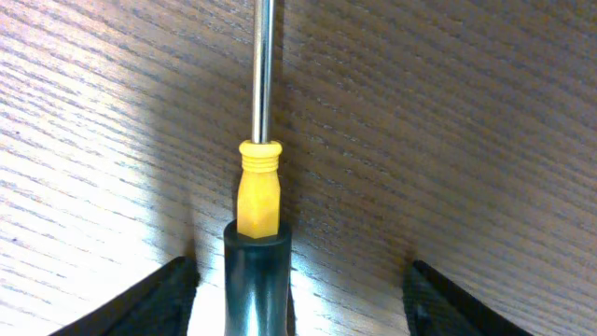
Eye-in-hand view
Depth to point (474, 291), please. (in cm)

10.0 cm.

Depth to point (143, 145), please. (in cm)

8.7 cm.

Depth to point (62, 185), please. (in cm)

9.0 cm.

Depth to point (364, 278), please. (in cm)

9.9 cm.

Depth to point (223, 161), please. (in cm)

8.8 cm.

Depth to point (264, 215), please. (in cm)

7.7 cm.

